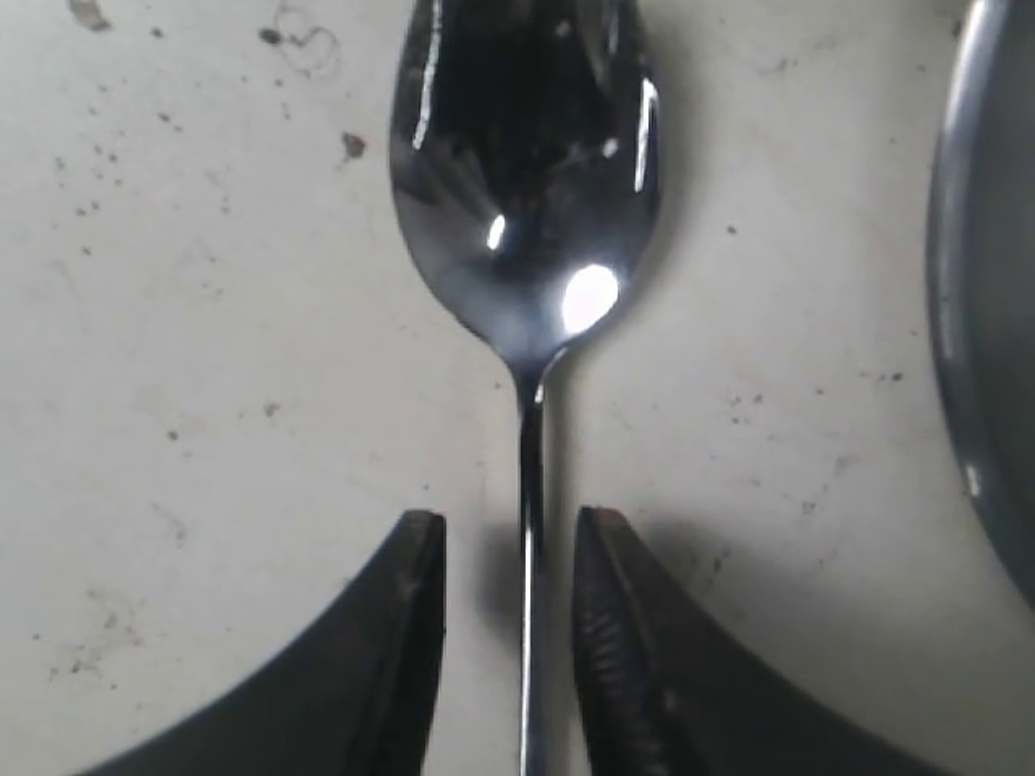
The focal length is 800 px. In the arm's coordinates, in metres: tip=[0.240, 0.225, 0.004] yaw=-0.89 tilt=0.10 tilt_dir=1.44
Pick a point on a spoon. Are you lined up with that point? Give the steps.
Spoon: at (526, 186)
Spot straight below the gripper: (515, 530)
Offset right in the picture ≈ 0.000 m
Offset up in the picture ≈ 0.055 m
Picture right, in the arm's axes = (cos(yaw), sin(yaw)) = (cos(-0.89), sin(-0.89)) = (0.629, -0.777)
Picture up, in the arm's axes = (-sin(yaw), cos(yaw)) = (0.777, 0.629)
Move = offset right * picture right + offset up * picture up = 0.000 * (0.629, -0.777) + 0.055 * (0.777, 0.629) = (0.043, 0.035) m
New position = tip + move = (0.240, 0.225) + (0.043, 0.035) = (0.283, 0.260) m
Distance to move = sqrt(0.043^2 + 0.035^2) = 0.055 m
Lined up (within 0.02 m)? 0.055 >= 0.02, so no
